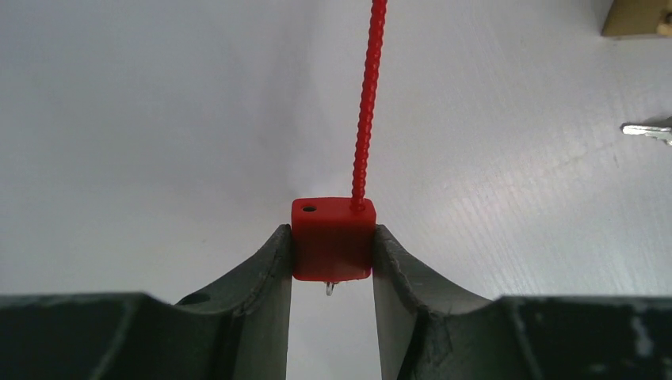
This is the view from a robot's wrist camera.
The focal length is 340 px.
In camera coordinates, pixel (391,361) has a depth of 9.3cm.
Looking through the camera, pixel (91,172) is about 19.3cm away.
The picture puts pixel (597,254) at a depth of 19.1cm.
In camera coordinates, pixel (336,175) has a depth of 18.4cm.
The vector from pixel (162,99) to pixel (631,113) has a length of 23.1cm.
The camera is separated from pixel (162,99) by 17.4cm.
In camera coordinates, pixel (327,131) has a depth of 17.4cm.
